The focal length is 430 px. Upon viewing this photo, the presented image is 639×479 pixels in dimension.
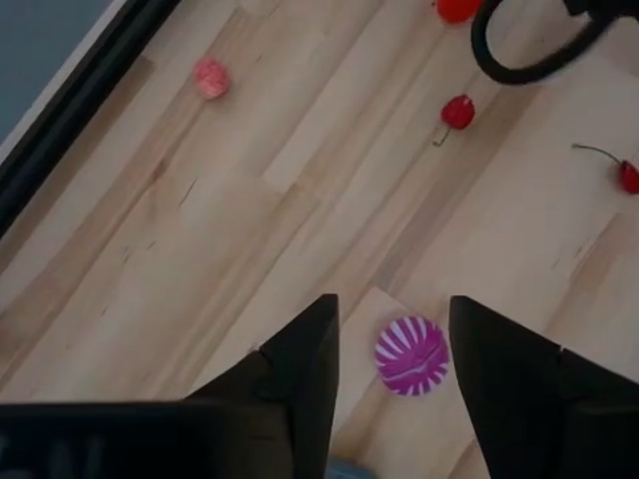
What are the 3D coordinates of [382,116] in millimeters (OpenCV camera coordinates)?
(51, -99, 345)

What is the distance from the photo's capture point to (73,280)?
0.343 metres

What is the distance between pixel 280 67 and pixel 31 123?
0.187 metres

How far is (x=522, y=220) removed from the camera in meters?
0.338

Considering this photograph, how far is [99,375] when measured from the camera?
34.0 cm

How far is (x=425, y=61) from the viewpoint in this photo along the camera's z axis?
347 millimetres

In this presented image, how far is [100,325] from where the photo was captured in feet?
1.121

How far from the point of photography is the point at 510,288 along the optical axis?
33.6cm

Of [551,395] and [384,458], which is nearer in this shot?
[551,395]

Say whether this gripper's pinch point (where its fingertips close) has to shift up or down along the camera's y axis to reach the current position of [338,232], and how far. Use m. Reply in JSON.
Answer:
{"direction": "up", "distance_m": 0.026}

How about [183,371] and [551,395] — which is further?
[183,371]

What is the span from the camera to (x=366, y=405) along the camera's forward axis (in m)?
0.335

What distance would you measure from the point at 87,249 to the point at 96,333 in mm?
64

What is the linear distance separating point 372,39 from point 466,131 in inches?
4.21

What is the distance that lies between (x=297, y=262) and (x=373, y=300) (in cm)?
6.7

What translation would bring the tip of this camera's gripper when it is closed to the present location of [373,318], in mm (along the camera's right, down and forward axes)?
(24, 42, 230)

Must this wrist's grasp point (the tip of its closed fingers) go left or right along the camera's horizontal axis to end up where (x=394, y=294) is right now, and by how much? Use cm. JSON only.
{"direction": "right", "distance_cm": 4.1}

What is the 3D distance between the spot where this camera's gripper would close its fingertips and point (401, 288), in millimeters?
235

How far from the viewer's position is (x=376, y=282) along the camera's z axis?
0.339m

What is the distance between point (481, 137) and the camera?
34.2 cm

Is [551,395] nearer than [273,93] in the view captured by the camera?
Yes

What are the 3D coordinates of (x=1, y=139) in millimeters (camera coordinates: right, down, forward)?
(-237, -75, 343)

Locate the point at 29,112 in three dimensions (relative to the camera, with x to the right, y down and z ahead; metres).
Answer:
(-0.216, -0.095, 0.340)

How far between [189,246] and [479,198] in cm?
23.3

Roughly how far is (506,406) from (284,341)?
0.041 m
